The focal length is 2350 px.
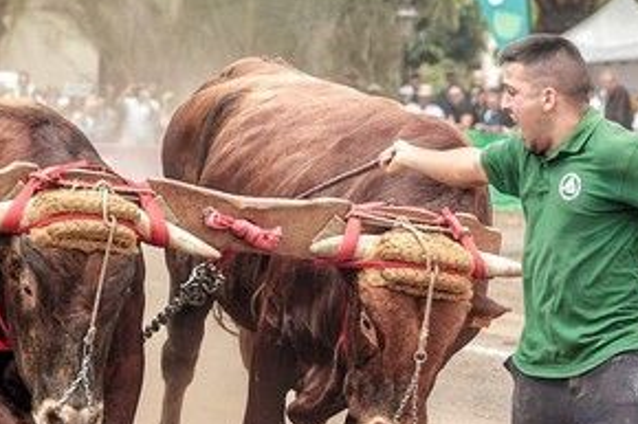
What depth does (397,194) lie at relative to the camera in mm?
8843

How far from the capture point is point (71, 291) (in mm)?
8100

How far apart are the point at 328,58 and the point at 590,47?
572cm

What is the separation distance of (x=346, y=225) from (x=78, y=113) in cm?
2552

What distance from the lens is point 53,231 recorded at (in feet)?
26.5

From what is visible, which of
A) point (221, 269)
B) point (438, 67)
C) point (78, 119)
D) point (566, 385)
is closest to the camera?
point (566, 385)

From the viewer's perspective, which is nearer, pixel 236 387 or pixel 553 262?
pixel 553 262

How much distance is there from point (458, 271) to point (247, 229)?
2.82 feet

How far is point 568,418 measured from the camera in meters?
7.31

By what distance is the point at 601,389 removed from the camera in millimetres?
7231

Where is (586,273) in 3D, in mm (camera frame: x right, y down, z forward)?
(829, 191, 7266)

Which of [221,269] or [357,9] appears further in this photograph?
[357,9]

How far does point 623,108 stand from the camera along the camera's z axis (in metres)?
28.3

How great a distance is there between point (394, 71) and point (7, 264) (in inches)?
1303

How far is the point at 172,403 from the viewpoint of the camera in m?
10.9

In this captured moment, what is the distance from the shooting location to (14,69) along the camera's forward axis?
50283 mm

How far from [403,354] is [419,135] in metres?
1.51

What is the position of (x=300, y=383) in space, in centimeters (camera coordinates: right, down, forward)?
(-7, 67, 919)

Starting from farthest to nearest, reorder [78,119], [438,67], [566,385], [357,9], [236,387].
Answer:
1. [438,67]
2. [357,9]
3. [78,119]
4. [236,387]
5. [566,385]

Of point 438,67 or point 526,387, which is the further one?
point 438,67

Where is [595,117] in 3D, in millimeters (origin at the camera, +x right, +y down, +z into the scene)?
(871, -298, 7407)

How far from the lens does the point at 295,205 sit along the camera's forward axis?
8.51 metres

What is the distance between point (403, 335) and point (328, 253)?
0.43 metres
